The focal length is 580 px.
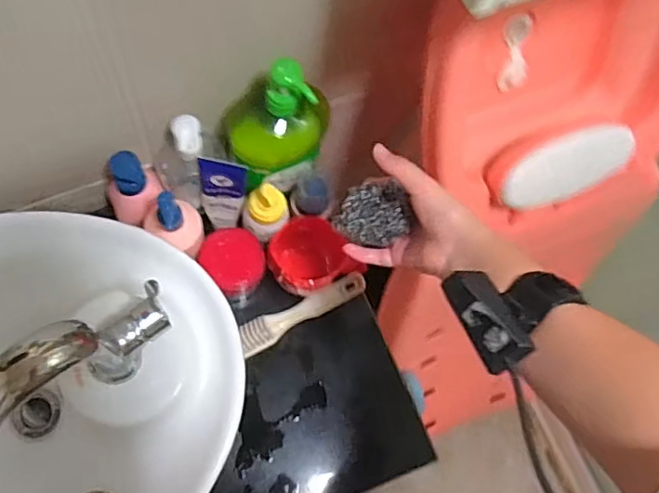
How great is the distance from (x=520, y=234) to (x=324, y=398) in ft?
1.12

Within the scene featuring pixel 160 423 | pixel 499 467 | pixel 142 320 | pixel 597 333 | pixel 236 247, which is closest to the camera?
pixel 597 333

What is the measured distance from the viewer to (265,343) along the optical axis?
0.74m

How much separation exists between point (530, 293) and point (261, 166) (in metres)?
0.37

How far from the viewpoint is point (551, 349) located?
38.5 cm

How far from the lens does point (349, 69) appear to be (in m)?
0.77

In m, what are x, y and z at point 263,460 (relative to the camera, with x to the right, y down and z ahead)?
(-0.084, 0.268, 0.716)

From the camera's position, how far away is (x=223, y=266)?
721 millimetres

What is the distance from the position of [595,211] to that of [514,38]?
0.827 ft

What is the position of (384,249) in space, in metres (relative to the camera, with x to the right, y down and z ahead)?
(0.049, 0.003, 0.564)

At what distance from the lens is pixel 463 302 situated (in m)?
0.41

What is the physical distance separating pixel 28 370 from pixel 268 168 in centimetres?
37.3

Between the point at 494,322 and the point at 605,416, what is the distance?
0.265 ft

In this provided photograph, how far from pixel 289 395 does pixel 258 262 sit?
0.586 feet

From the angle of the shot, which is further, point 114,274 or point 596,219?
point 596,219

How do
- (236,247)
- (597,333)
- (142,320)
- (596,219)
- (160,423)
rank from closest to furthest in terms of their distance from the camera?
(597,333)
(142,320)
(160,423)
(236,247)
(596,219)

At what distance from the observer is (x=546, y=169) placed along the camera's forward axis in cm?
72.9

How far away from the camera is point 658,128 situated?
77.7cm

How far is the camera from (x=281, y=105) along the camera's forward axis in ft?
2.05

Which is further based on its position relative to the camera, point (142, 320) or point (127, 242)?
point (127, 242)

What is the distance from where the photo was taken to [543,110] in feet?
2.58

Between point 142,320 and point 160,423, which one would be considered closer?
point 142,320

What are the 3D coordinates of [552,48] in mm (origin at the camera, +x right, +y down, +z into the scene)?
(265, -239, 760)
